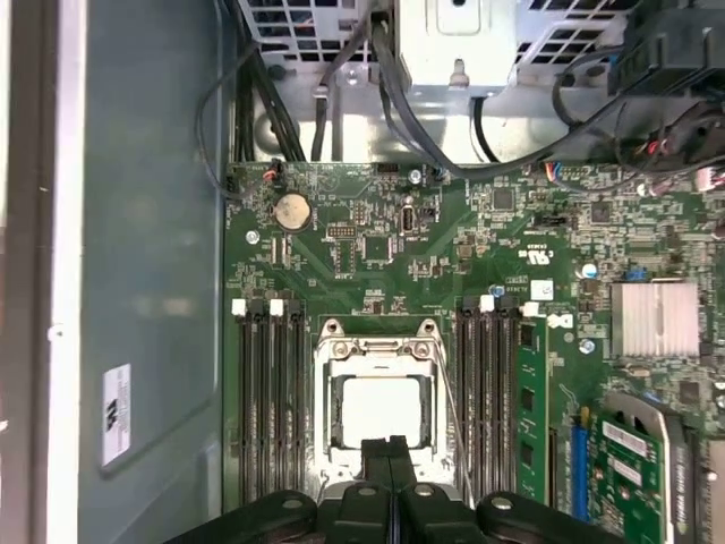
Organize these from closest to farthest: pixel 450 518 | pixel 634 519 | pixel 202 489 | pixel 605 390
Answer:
pixel 450 518
pixel 634 519
pixel 202 489
pixel 605 390

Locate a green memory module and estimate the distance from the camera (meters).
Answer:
(529, 408), 0.240 meters

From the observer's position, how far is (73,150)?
0.111m

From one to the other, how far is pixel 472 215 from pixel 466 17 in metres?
0.109

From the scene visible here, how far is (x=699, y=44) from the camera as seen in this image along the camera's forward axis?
18.9cm

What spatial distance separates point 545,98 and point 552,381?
0.173 meters

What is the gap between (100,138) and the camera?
0.436 ft

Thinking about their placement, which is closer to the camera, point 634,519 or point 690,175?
point 634,519

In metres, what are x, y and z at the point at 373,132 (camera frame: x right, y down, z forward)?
(0.008, -0.090, 0.279)

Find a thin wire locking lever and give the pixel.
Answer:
[455,422]

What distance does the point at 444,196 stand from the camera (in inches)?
10.35

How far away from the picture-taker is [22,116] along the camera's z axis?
11.1 cm

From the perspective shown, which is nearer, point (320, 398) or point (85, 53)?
point (85, 53)

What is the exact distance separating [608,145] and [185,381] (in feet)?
0.882

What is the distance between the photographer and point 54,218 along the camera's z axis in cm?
11.0

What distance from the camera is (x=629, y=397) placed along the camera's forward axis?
216mm

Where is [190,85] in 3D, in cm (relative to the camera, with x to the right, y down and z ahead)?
(-8.0, -9.1, 21.1)

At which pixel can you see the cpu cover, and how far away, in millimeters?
[331,370], 252 millimeters

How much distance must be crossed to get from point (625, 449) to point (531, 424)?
0.044 m

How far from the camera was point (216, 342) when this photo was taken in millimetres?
252
